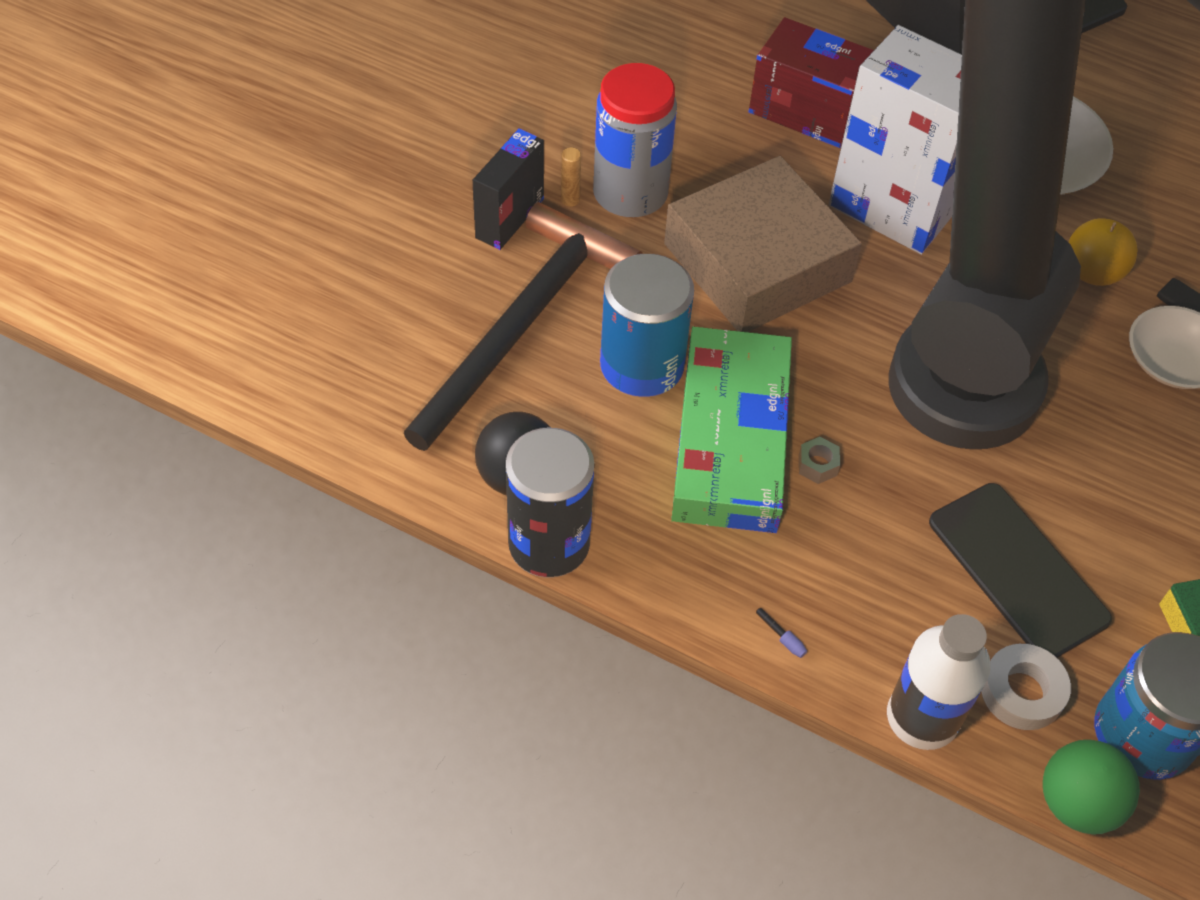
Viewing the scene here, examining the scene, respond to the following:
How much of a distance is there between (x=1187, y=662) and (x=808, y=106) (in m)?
0.661

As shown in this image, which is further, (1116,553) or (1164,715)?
(1116,553)

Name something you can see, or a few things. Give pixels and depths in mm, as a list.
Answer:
- box (807, 80): 1455 mm
- can (645, 324): 1234 mm

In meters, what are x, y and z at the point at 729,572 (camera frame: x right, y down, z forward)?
(0.104, 0.099, 1.226)

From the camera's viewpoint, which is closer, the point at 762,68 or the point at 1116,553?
the point at 1116,553

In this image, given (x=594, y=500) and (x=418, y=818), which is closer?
(x=594, y=500)

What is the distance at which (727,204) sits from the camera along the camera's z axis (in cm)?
137.9

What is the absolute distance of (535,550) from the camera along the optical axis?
118.1 cm

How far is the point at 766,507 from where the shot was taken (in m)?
1.218

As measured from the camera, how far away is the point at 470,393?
4.261 ft

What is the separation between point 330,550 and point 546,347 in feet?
2.325

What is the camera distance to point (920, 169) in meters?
1.352

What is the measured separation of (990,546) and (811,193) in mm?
369

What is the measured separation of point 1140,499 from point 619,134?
546 mm

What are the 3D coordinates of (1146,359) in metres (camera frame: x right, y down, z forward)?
(0.487, -0.081, 1.358)

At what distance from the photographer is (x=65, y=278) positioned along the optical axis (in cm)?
137.4

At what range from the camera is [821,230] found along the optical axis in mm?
1365

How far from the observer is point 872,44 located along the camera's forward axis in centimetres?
158.7
